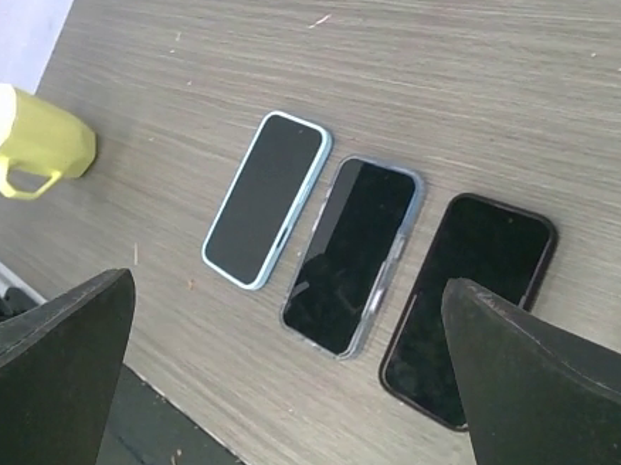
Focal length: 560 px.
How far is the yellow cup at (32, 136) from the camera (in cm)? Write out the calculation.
Physical size ≈ 10.7 cm
Edges: (4, 194), (49, 104)
Size in pixels = sqrt((49 - 4)^2 + (194 - 104)^2) = 101 px
Depth = focal length * physical size / size in pixels = 560 * 10.7 / 101 = 59.3 cm
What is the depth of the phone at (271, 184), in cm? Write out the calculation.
Physical size ≈ 14.9 cm
Edges: (227, 276), (303, 121)
Size in pixels = sqrt((303 - 227)^2 + (276 - 121)^2) = 173 px
Depth = focal length * physical size / size in pixels = 560 * 14.9 / 173 = 48.2 cm
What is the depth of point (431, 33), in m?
0.439
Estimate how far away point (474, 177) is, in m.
0.396
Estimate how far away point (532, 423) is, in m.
0.093
